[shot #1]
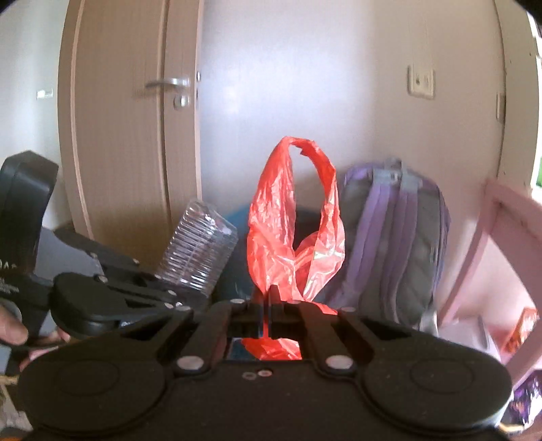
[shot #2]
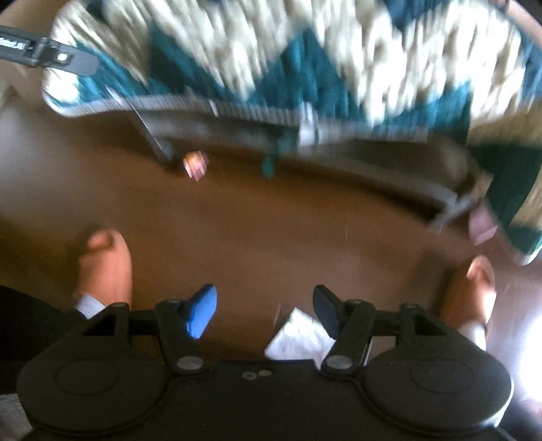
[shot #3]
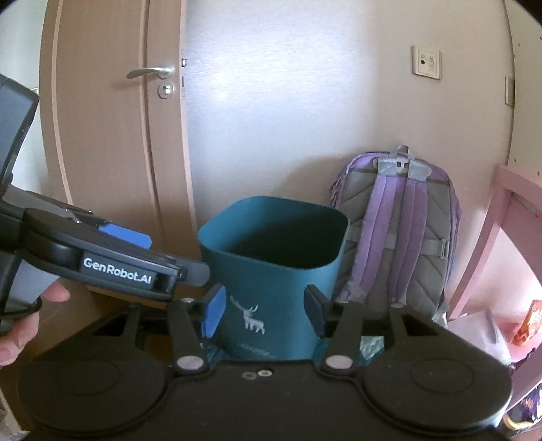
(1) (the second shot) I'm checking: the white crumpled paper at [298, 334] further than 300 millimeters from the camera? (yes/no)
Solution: yes
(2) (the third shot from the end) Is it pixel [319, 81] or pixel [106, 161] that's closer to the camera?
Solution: pixel [319, 81]
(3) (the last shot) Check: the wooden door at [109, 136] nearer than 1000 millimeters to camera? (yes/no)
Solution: yes
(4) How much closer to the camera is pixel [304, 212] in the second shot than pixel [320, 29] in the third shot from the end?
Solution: 114 millimeters
